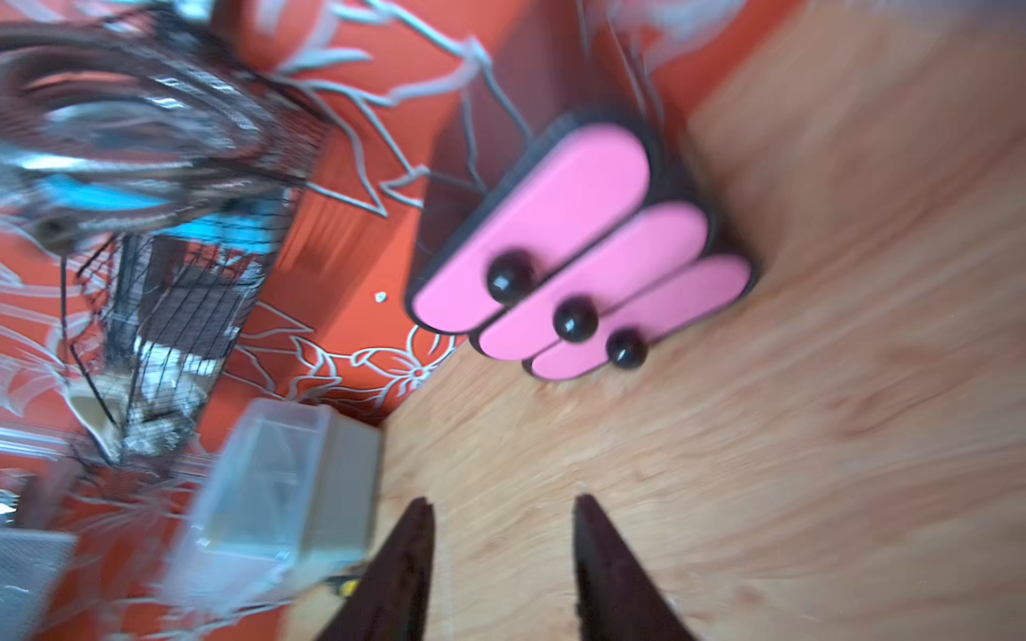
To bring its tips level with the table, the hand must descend 0.185 metres.
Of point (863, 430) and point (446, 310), point (446, 310) is higher.
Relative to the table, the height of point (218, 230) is 0.297 metres.
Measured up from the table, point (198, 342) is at 0.287 metres.
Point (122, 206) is 0.336 metres above the table.
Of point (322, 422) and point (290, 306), point (322, 422) is lower.
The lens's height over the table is 0.255 metres.
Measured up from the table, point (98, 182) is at 0.347 metres.
